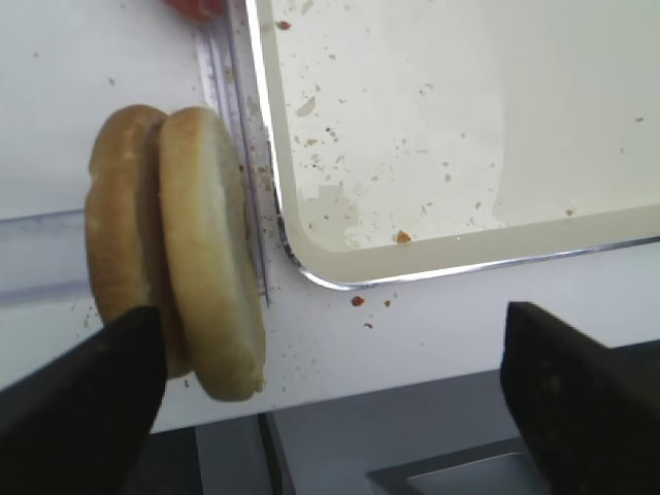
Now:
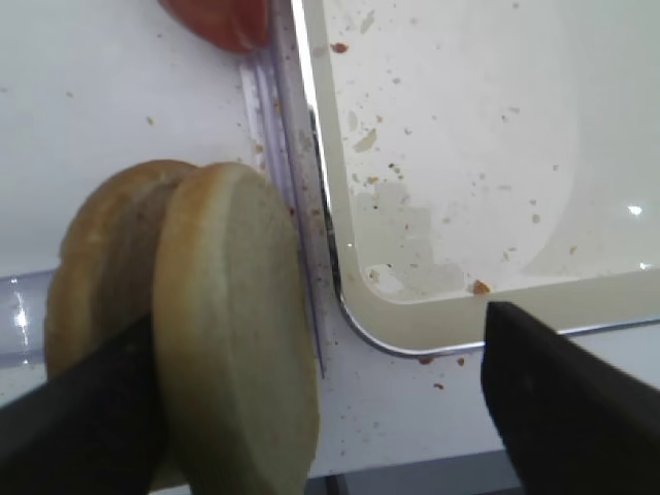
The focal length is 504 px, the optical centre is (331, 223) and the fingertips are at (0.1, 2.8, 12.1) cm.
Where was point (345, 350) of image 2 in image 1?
[287, 295]
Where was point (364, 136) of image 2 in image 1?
[304, 103]
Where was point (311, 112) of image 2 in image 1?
[259, 80]
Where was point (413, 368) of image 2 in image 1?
[346, 310]
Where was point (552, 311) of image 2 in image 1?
[461, 254]
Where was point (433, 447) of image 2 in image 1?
[365, 380]
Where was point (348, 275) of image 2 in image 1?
[290, 224]
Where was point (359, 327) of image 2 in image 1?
[301, 265]
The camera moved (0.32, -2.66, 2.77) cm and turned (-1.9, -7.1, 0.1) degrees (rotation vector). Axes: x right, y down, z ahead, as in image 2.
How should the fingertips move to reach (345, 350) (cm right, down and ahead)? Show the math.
Same point in image 1: (287, 295)
Lens distortion: small
Without the rotation = (287, 295) rotated by (1.9, 7.1, -0.1) degrees = (350, 278)
Disparity in y = 278 − 350 = -72 px
Pixels from centre = 278 − 223 = 55 px
Depth = (focal length × move down − pixels from centre × move ahead) / disparity = (504 × (-2.66) − 55 × 2.77) / (-72) = (-1340.64 − 152.35) / (-72) = -1492.99 / (-72) = 20.7 cm
Right of the camera = (x − centre x) × depth / focal length = (345 − 331) × 20.7 / 504 = 0.6 cm
Down from the camera = (y − centre y) × depth / focal length = (350 − 223) × 20.7 / 504 = 5.2 cm
Offset = (right, down, depth) − fingertips = (0.6, 5.2, 20.7) − (0.1, 2.8, 12.1) = (0.5, 2.4, 8.6) cm
If I closed now, would that point be between the fingertips? no
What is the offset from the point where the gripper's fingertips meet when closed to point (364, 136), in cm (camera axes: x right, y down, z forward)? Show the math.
Same point in image 1: (304, 103)
Lens distortion: small
Without the rotation = (304, 103) rotated by (1.9, 7.1, -0.1) degrees = (366, 85)
Disparity in y = 85 − 136 = -51 px
Pixels from centre = 85 − 223 = -138 px
Depth = (focal length × move down − pixels from centre × move ahead) / disparity = (504 × (-2.66) − (-138) × 2.77) / (-51) = (-1340.64 − (-382.26)) / (-51) = -958.38 / (-51) = 18.8 cm
Right of the camera = (x − centre x) × depth / focal length = (364 − 331) × 18.8 / 504 = 1.2 cm
Down from the camera = (y − centre y) × depth / focal length = (136 − 223) × 18.8 / 504 = -3.2 cm
Offset = (right, down, depth) − fingertips = (1.2, -3.2, 18.8) − (0.1, 2.8, 12.1) = (1.1, -6.0, 6.7) cm
If I closed now, would that point be between the fingertips? no
